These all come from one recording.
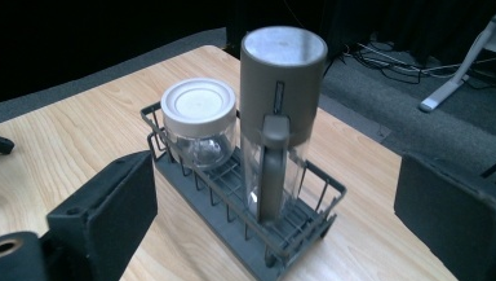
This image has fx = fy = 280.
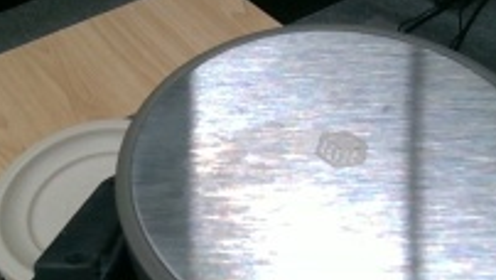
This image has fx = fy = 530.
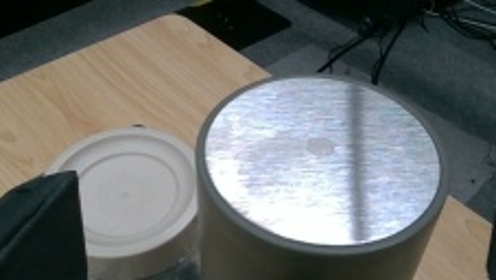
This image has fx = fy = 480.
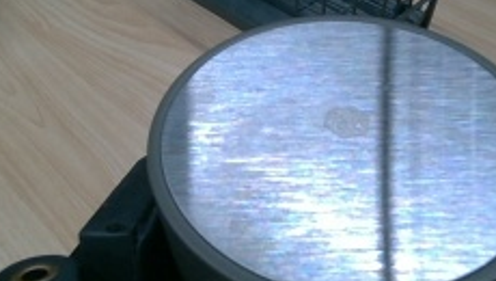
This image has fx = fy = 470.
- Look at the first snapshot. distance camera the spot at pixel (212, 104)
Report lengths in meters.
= 0.300
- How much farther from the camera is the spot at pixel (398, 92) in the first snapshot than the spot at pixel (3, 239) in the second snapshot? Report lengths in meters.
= 1.427
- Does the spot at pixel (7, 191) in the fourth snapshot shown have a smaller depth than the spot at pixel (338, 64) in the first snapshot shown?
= Yes.
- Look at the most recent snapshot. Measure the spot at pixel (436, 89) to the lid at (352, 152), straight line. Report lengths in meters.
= 0.021
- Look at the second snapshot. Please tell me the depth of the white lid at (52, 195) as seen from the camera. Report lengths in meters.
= 0.199
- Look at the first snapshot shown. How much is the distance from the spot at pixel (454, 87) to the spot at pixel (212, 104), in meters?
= 1.788
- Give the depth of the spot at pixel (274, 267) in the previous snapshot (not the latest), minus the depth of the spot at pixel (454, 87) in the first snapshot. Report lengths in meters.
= -1.495
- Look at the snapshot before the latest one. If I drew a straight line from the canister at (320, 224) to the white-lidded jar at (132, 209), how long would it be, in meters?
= 0.145
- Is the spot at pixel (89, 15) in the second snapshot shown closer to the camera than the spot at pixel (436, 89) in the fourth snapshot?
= No.
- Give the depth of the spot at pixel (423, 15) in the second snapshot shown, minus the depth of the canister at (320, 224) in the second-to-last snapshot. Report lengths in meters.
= 1.438
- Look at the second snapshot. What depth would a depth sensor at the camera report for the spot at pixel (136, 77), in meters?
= 0.445
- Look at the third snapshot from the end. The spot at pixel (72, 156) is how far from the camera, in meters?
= 0.209
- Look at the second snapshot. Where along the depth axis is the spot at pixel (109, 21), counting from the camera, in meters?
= 0.502
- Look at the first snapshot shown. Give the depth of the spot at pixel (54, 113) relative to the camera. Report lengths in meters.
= 0.473
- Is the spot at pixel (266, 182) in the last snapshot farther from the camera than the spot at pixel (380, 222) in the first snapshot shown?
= No.
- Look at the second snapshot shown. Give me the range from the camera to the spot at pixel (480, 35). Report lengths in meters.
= 1.490
